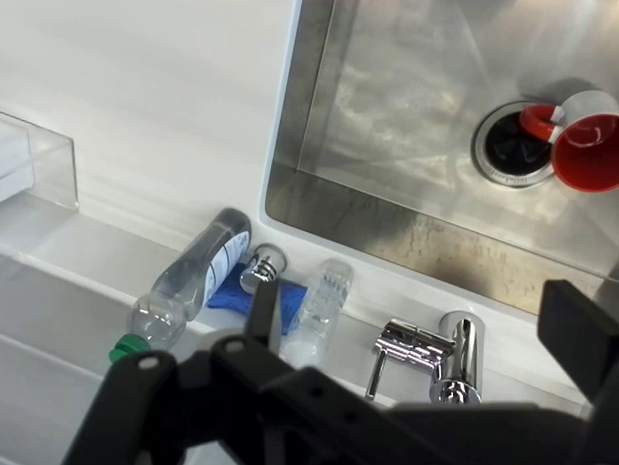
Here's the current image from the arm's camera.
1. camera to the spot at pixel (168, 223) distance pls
64.2 cm.
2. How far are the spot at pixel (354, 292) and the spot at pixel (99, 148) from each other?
36.7 cm.
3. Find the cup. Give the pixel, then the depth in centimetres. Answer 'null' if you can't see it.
(598, 154), 55.8 cm
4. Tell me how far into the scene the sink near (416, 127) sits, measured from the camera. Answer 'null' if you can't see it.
65.5 cm.
